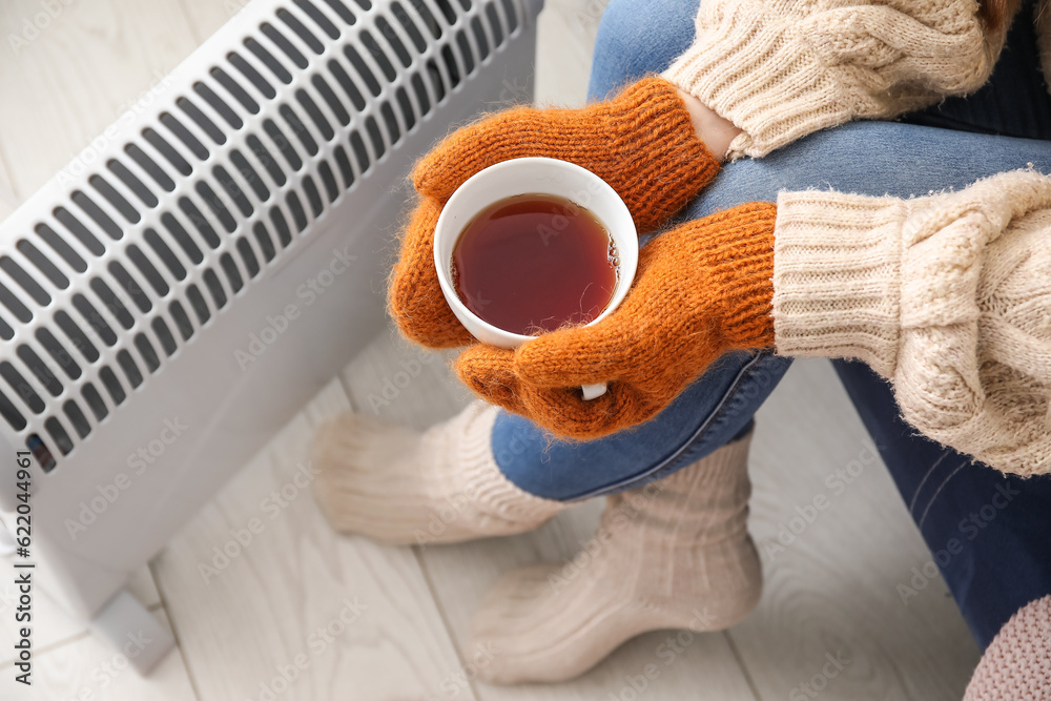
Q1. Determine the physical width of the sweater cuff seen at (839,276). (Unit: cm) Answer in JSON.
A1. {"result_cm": 7}

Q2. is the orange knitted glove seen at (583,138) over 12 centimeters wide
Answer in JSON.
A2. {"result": false}

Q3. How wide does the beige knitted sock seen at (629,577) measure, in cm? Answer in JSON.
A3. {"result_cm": 8}

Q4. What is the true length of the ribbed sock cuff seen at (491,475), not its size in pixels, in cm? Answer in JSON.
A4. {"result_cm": 8}

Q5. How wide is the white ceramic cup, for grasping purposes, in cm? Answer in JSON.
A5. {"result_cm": 9}

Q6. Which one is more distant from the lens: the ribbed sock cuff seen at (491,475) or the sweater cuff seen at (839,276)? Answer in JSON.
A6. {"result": "ribbed sock cuff"}

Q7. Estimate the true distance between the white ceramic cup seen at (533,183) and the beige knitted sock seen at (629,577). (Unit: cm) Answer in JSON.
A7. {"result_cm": 33}

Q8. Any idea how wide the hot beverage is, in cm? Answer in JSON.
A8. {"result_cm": 8}

